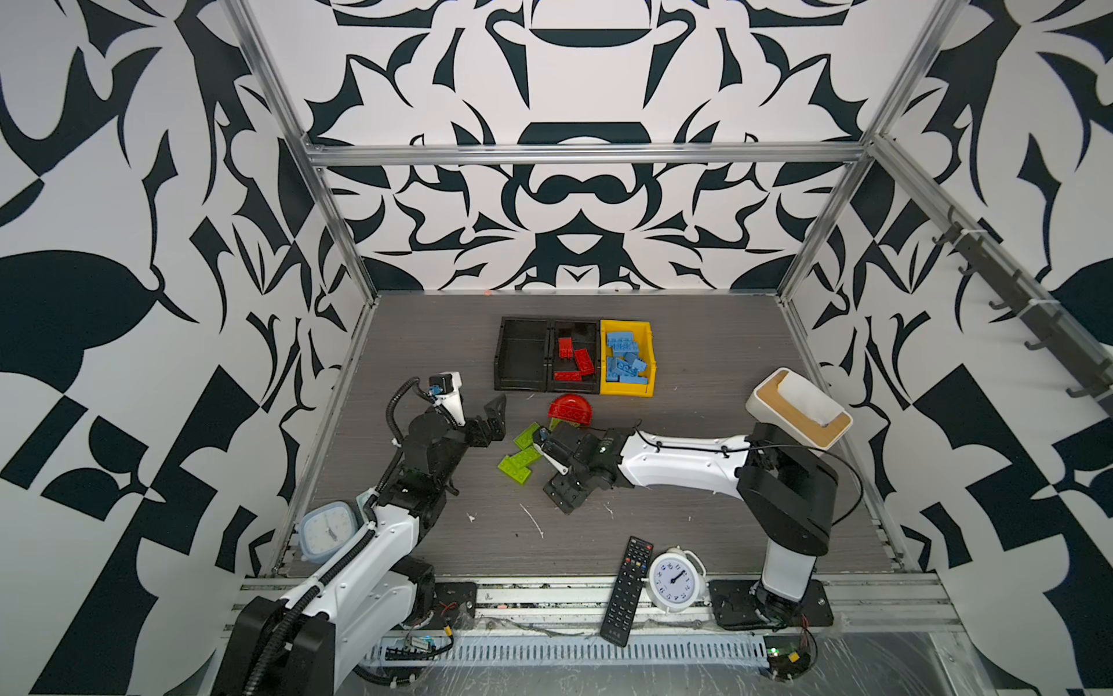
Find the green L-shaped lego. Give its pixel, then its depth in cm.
(517, 466), 89.2 cm
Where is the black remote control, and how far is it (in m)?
(635, 561), 0.792 m
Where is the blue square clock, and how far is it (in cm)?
(322, 528), 80.9 cm
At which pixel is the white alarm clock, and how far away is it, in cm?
(676, 581), 75.8 cm
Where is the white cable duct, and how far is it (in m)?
(455, 651), 0.716 m
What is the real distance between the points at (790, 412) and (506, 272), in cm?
78.5
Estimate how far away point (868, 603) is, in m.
0.772
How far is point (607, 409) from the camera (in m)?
0.999
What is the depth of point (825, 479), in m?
0.503
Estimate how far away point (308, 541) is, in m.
0.792
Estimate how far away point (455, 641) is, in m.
0.719
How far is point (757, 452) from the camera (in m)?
0.517
